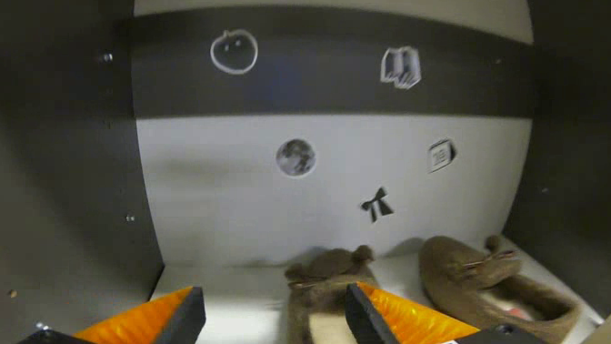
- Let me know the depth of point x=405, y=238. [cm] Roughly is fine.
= 35
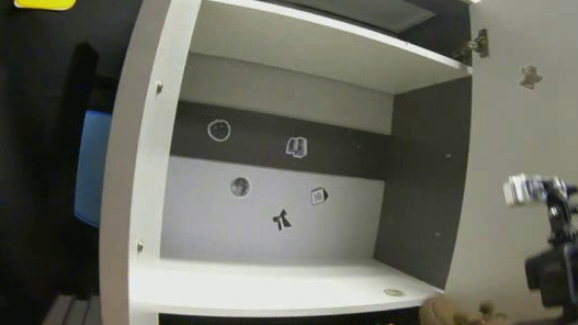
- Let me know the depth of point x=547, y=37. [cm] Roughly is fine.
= 38
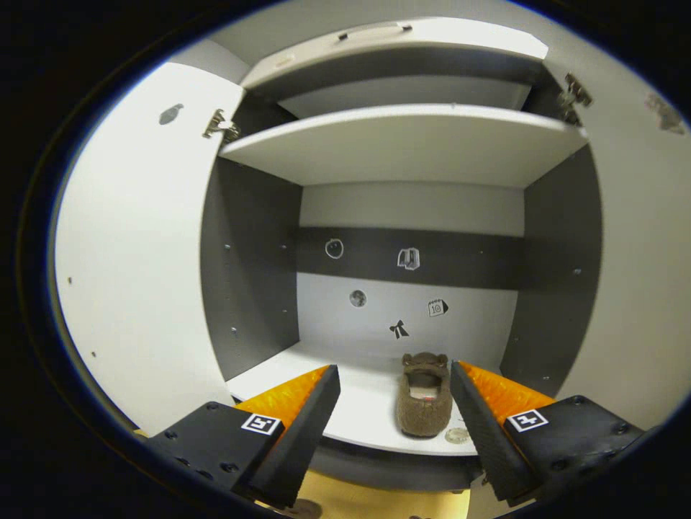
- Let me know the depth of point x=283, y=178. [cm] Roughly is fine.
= 47
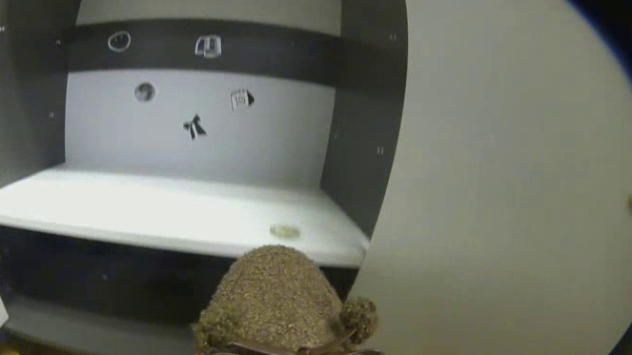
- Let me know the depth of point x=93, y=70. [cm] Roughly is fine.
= 41
